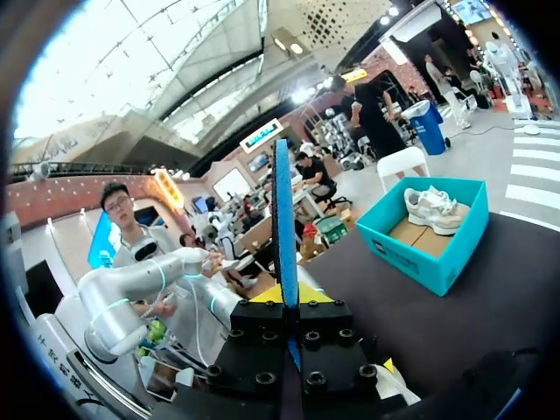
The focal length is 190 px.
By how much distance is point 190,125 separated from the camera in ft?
16.640

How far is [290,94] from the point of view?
6113 millimetres

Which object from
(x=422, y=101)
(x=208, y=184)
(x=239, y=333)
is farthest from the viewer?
(x=208, y=184)

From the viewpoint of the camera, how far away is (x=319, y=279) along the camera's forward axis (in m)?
0.717

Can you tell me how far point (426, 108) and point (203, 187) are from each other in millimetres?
7607

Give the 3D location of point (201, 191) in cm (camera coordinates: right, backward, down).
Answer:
(-362.3, -670.5, -95.4)

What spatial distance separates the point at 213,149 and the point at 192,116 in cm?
198.5

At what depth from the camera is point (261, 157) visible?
6.766 metres

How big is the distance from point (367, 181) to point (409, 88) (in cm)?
471.4

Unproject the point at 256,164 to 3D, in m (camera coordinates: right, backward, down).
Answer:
(-1.363, -6.789, -1.952)

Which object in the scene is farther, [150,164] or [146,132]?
[150,164]

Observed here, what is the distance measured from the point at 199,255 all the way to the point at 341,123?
437.7 cm

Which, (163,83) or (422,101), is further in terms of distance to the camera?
(163,83)

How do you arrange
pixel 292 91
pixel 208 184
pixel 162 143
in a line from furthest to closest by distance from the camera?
1. pixel 208 184
2. pixel 292 91
3. pixel 162 143

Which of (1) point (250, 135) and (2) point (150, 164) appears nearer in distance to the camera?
(2) point (150, 164)

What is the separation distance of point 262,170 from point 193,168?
2987 mm

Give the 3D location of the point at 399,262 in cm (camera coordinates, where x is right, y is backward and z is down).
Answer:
(30.8, -45.5, 13.8)

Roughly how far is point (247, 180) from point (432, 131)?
6.172m

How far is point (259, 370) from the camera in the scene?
4.8cm

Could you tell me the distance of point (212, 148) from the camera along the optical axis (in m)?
6.635

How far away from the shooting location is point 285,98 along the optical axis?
6.221m

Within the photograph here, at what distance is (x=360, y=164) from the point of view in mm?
4196

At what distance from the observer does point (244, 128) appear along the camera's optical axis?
664.2 cm
